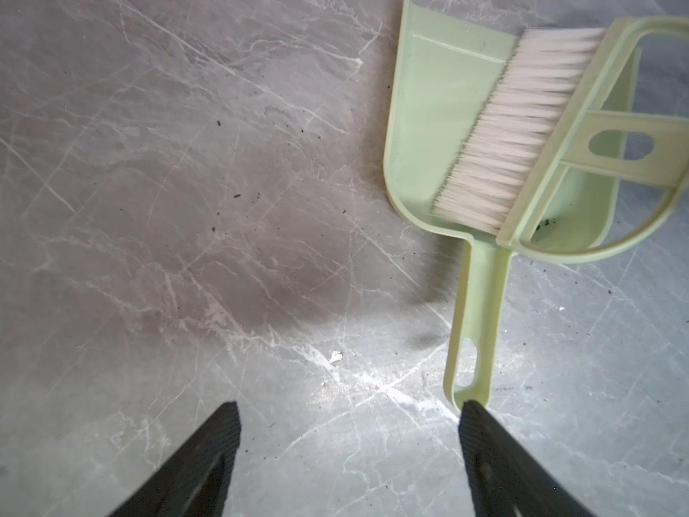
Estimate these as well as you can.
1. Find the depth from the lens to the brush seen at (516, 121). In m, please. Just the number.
0.149
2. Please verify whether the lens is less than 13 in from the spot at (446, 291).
Yes.
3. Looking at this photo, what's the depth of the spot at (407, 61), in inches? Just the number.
6.2
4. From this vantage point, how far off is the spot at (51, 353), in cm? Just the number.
16.1
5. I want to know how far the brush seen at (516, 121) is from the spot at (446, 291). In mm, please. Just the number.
93
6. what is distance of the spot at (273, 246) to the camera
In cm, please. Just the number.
16.1
